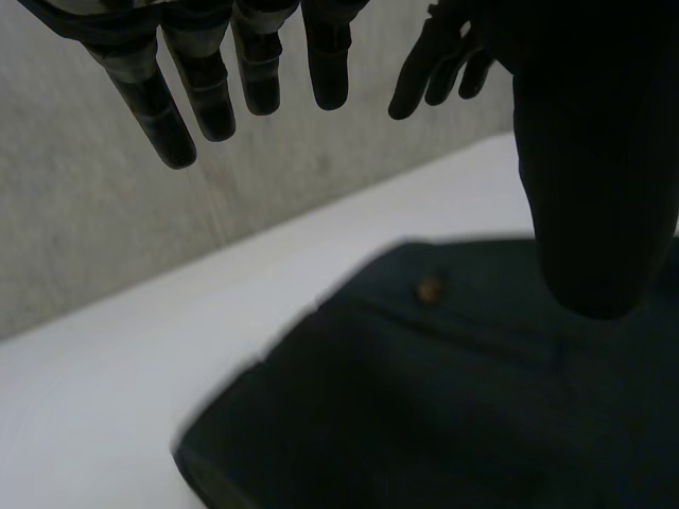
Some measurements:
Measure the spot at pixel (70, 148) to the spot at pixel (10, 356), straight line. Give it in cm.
Around 27.4 cm.

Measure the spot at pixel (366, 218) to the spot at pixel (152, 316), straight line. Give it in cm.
Around 33.4 cm.

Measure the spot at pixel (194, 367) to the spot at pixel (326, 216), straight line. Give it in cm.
Around 35.5 cm.

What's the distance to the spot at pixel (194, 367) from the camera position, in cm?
Around 41.5 cm.

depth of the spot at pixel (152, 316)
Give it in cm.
Around 52.5 cm.

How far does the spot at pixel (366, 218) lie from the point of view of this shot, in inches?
Around 25.6 in.

